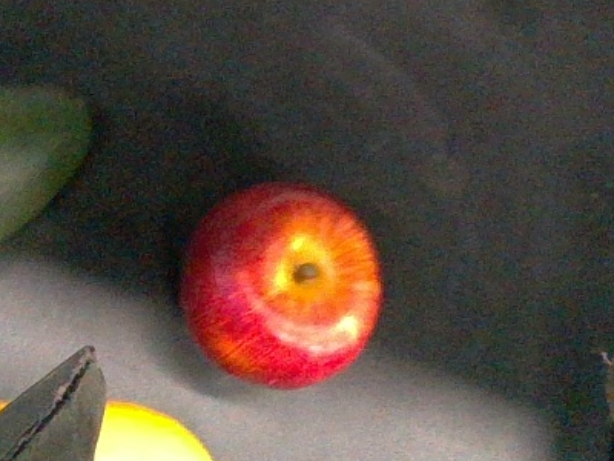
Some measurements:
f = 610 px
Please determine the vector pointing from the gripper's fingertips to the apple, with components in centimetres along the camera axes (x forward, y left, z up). 11.9, 1.2, 0.0
